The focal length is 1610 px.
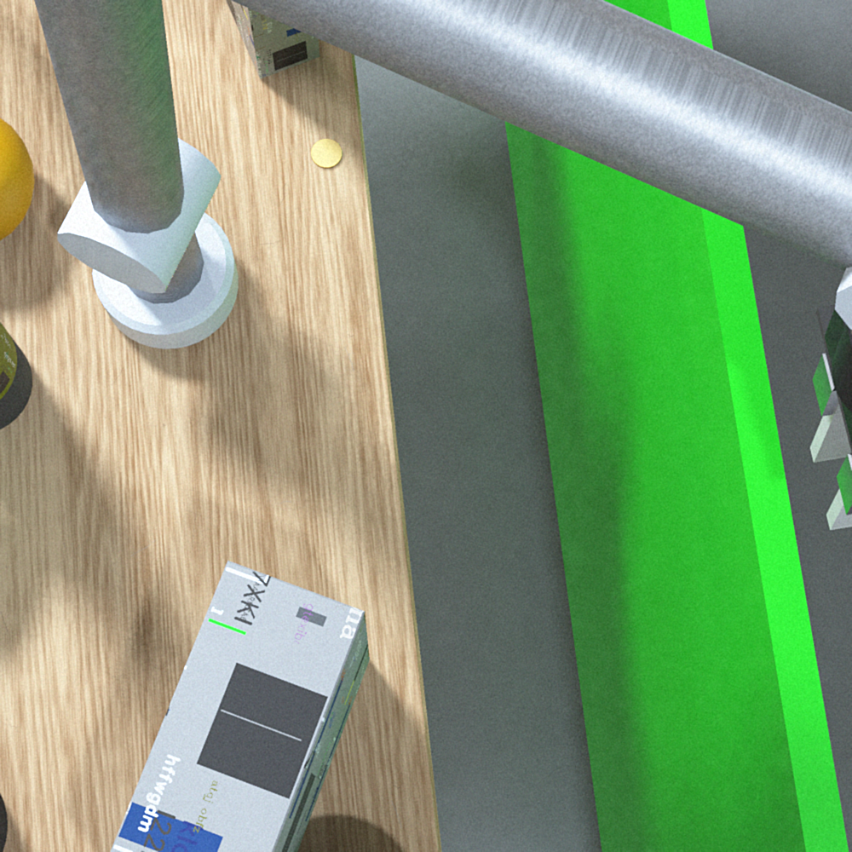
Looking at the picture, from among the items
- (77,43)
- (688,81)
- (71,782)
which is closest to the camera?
(688,81)

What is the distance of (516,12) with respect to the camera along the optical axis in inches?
19.06

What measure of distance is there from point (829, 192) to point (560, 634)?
1074mm

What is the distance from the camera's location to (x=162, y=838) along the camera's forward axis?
0.66 meters

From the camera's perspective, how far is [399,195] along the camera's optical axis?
5.379ft

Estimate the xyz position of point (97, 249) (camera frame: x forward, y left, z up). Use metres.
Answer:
(0.790, 0.161, 0.087)

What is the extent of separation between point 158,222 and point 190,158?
0.04m

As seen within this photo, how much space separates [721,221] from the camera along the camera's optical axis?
0.83 meters

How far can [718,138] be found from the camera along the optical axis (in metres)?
0.49

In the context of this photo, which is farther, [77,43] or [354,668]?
[354,668]

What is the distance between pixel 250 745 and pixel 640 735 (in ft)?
1.93

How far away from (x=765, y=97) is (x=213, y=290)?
0.46 m

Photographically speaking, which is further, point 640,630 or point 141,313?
point 640,630

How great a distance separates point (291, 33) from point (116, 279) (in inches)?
7.65

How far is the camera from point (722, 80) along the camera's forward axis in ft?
1.61

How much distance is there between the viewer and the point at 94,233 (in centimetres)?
77.7

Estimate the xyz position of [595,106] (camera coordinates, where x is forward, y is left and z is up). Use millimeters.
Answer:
(490, -51, 97)

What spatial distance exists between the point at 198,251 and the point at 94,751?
27.4 cm

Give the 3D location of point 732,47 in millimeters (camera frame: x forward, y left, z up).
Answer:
(1689, -321, 397)

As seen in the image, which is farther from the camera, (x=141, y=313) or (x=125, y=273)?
(x=141, y=313)

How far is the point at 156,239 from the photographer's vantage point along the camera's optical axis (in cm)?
78.6

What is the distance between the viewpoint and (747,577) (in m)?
0.82

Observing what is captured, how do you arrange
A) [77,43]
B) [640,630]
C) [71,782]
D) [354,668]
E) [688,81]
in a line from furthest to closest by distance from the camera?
[640,630] → [71,782] → [354,668] → [77,43] → [688,81]
